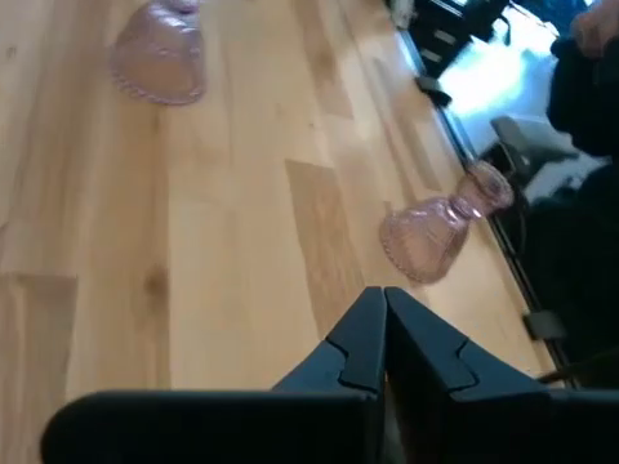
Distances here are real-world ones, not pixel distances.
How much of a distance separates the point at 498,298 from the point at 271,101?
0.278 metres

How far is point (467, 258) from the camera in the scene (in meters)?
0.389

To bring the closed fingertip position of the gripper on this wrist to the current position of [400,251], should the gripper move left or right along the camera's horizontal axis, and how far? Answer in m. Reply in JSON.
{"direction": "right", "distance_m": 0.056}

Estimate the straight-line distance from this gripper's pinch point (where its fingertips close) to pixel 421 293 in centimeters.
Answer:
23.9

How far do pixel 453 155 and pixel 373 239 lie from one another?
0.702ft

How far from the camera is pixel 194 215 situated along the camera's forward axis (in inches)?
11.01

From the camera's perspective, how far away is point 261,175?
0.327m

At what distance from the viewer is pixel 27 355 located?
0.197m

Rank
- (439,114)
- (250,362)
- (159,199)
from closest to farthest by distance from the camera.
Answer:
(250,362) < (159,199) < (439,114)

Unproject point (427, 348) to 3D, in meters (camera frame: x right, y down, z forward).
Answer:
(0.020, 0.020, 0.070)

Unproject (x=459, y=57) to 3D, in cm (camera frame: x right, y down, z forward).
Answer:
(30.7, -35.7, 82.9)

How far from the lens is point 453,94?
56.7 centimetres

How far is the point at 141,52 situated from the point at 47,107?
0.074 m

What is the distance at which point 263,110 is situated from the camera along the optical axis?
375 mm

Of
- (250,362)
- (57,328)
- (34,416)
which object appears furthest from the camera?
(250,362)

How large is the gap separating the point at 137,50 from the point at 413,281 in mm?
269

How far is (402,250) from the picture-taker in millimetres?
341

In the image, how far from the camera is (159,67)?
311 mm

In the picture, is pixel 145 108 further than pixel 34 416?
Yes

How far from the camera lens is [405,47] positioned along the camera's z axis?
2.025ft

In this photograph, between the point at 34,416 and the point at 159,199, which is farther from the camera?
the point at 159,199

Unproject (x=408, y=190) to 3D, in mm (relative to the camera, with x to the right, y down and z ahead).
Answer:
(98, -41, 408)

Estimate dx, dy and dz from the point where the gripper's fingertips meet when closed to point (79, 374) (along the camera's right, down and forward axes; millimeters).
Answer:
(-126, 46, 93)

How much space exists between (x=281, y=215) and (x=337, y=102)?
7.15 inches

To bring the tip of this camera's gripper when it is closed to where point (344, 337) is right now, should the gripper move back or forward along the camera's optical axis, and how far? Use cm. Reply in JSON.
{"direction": "back", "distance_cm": 3.2}

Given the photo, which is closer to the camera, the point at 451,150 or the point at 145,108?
the point at 145,108

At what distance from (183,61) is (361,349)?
0.992 ft
